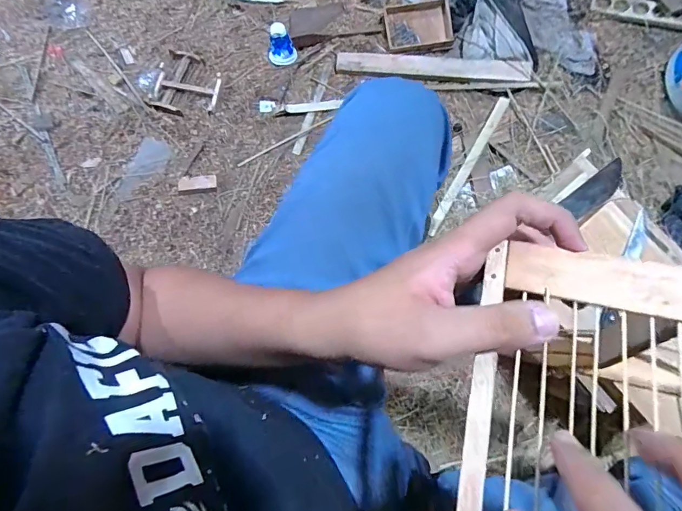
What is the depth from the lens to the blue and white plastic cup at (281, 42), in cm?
103.2
